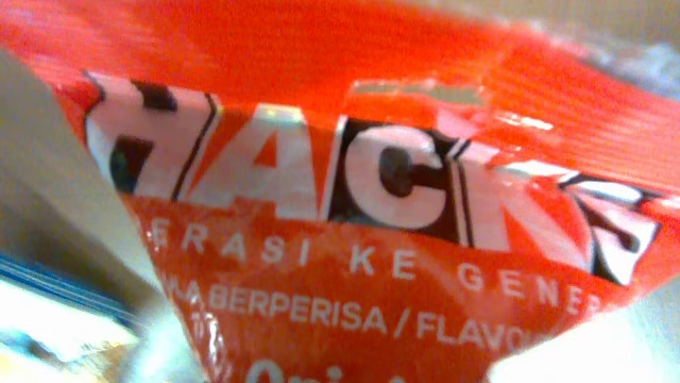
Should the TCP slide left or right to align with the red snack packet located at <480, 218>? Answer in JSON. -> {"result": "right"}
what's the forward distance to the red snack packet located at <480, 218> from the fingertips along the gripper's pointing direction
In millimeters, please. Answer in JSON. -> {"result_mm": 93}
